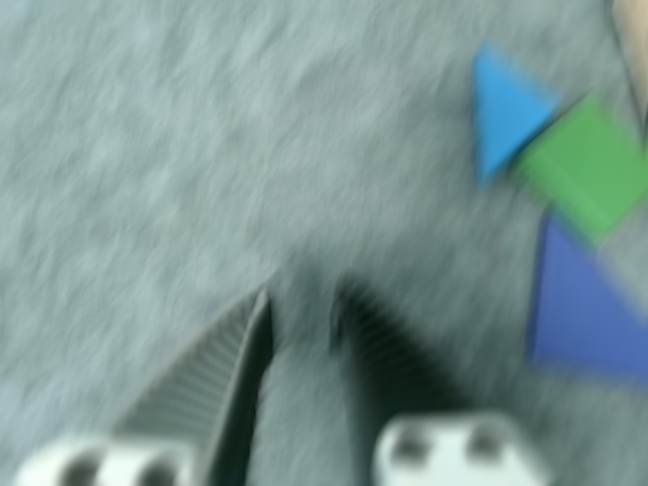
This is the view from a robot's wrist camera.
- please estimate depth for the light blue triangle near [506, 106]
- 152 millimetres.
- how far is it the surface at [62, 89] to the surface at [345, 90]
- 108 millimetres.
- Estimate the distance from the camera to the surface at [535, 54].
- 164 millimetres.
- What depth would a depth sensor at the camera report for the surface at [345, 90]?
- 166 millimetres.
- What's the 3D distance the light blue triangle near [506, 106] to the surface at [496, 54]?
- 26 millimetres.
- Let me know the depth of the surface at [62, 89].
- 175 millimetres.
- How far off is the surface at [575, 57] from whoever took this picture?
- 163 millimetres.
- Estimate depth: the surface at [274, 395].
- 147 millimetres.
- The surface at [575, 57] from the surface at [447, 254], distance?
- 86 millimetres.
